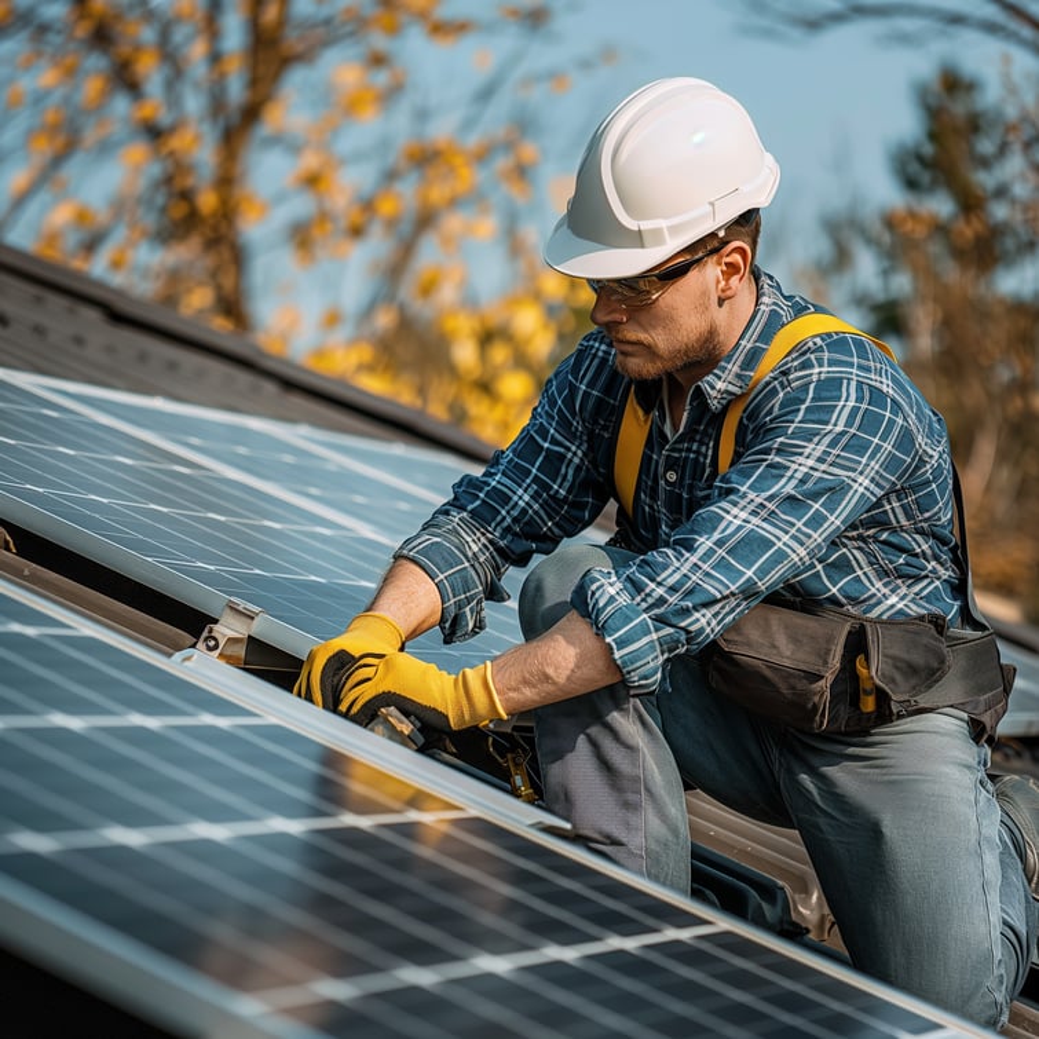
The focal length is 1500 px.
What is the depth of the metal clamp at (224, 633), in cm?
354.3
